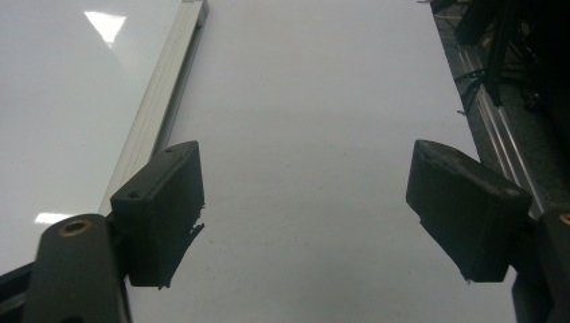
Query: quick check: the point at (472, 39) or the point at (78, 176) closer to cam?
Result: I'd say the point at (78, 176).
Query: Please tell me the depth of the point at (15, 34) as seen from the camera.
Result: Maybe 8.6 inches.
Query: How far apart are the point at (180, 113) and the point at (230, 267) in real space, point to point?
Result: It's about 3.9 inches.
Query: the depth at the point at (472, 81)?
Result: 46.3 inches.
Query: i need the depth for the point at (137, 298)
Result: Somewhere near 5.0 inches.
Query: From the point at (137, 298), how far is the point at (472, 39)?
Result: ~61.4 inches
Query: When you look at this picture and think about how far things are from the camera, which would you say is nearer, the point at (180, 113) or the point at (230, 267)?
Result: The point at (230, 267), by the look of it.
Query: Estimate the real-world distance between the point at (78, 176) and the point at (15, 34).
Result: I'd say 6.0 inches.
